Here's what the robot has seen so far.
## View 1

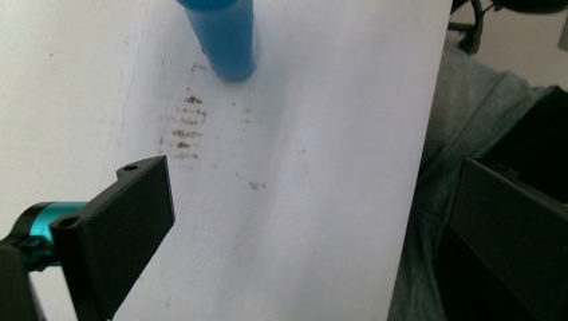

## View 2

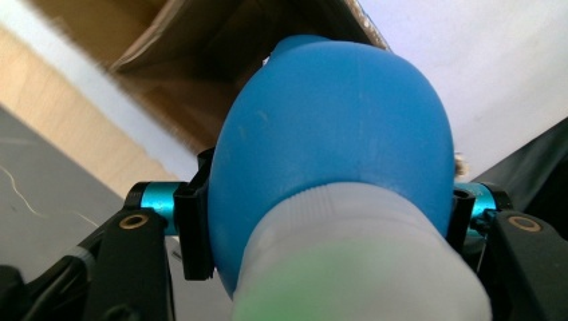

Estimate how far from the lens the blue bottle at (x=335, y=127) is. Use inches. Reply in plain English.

The camera sees the blue bottle at (x=335, y=127) at a depth of 3.1 in.

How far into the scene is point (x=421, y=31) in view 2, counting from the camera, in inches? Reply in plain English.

The image puts point (x=421, y=31) in view 2 at a depth of 10.6 in.

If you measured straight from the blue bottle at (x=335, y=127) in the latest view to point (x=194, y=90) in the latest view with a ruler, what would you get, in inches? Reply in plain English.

Measured in 3D, the distance from the blue bottle at (x=335, y=127) in the latest view to point (x=194, y=90) in the latest view is 6.5 in.

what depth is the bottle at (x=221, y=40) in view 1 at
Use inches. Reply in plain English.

Seen from the camera, the bottle at (x=221, y=40) in view 1 lies at a depth of 7.8 in.

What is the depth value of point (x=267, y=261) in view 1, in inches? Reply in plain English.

The camera depth at point (x=267, y=261) in view 1 is 11.4 in.

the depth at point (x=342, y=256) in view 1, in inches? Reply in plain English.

Along the camera's viewing axis, point (x=342, y=256) in view 1 is 11.6 in out.

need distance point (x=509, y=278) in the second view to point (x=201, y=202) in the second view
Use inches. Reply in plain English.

Point (x=509, y=278) in the second view and point (x=201, y=202) in the second view are 3.4 in apart.

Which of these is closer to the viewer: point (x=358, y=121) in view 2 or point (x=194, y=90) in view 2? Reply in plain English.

Looking at point (x=358, y=121) in view 2 and point (x=194, y=90) in view 2, what sits nearer the lens is point (x=358, y=121) in view 2.

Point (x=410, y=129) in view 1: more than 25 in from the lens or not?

no

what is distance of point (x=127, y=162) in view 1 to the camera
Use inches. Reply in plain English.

By my estimate, point (x=127, y=162) in view 1 is 11.1 in from the camera.

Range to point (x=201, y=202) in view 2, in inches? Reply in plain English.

The distance between the lens and point (x=201, y=202) in view 2 is 3.8 in.

